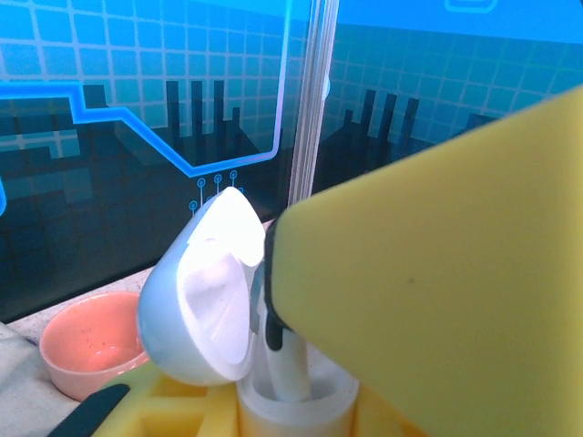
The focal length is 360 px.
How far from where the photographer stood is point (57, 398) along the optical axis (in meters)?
0.33

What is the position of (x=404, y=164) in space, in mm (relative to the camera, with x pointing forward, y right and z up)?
(33, 11, 5)

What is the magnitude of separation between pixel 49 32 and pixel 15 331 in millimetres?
343

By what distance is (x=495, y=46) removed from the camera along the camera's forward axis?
0.52m

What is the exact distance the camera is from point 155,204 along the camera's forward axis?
1.878ft

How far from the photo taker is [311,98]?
0.73 m

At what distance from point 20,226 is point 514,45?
27.96 inches

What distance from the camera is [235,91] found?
61.0 centimetres

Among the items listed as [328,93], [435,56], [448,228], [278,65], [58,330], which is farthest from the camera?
[328,93]

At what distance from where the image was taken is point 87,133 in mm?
456

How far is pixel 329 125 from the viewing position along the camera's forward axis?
2.456 ft

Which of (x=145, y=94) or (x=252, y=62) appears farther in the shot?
(x=252, y=62)

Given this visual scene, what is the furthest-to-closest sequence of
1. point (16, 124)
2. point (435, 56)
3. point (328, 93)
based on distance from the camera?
point (328, 93)
point (435, 56)
point (16, 124)

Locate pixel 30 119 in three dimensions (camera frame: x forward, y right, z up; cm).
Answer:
(40.5, -30.2, 11.4)

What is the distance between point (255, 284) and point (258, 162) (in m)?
0.66

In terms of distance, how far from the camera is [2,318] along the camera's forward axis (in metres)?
0.46

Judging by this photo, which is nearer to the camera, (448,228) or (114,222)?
(448,228)

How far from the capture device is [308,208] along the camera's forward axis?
1.64 inches

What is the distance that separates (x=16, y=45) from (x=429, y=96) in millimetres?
575

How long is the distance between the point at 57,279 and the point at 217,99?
362 millimetres

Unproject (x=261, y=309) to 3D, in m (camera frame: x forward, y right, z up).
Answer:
(0.074, -0.006, -0.019)

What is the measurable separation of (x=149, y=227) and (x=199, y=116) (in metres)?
0.20

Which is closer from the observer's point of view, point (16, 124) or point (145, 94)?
point (16, 124)
